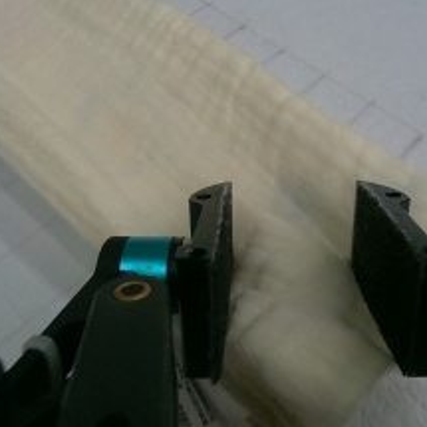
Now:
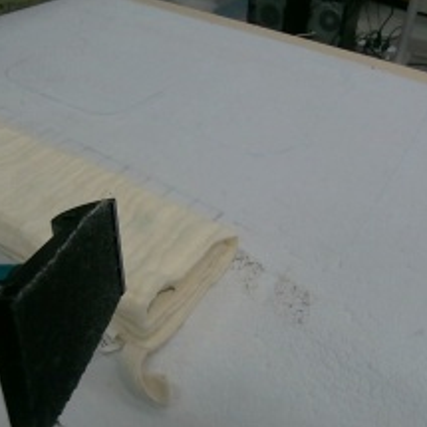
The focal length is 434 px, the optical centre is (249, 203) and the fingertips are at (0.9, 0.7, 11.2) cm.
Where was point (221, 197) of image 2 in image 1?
[417, 103]
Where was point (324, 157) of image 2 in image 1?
out of view
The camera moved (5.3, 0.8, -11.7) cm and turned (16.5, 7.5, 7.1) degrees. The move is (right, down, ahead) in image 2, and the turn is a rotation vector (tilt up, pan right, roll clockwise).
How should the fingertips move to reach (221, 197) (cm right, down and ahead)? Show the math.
In image 1: (417, 103)
Lens distortion: small
With the camera's turn undone = (417, 103) rotated by (-16.5, -7.5, -7.1) degrees = (345, 216)
Disparity in x = 345 - 221 = 124 px
Pixels from centre = 345 - 249 = 96 px
Depth = (focal length × move right - pixels from centre × move ahead) / disparity = (434 × 5.3 - 96 × (-11.7)) / 124 = (2300.2 - (-1123.2)) / 124 = 3423.4 / 124 = 27.6 cm
Right of the camera = (x - centre x) × depth / focal length = (221 - 249) × 27.6 / 434 = -1.8 cm
Down from the camera = (y - centre y) × depth / focal length = (197 - 203) × 27.6 / 434 = -0.4 cm
Offset = (right, down, depth) - fingertips = (-1.8, -0.4, 27.6) - (0.9, 0.7, 11.2) = (-2.7, -1.1, 16.4) cm
Would closing now pinch that exact spot? no
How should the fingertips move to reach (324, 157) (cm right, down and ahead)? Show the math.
In image 1: out of view, so can't triangulate
Depth by eye ≈ 31.2 cm
Right of the camera = (x - centre x) × depth / focal length = (324 - 249) × 31.2 / 434 = 5.4 cm
Down from the camera = (y - centre y) × depth / focal length = (157 - 203) × 31.2 / 434 = -3.3 cm
Offset = (right, down, depth) - fingertips = (5.4, -3.3, 31.2) - (0.9, 0.7, 11.2) = (4.5, -4.0, 20.0) cm
Would closing now pinch that exact spot? no
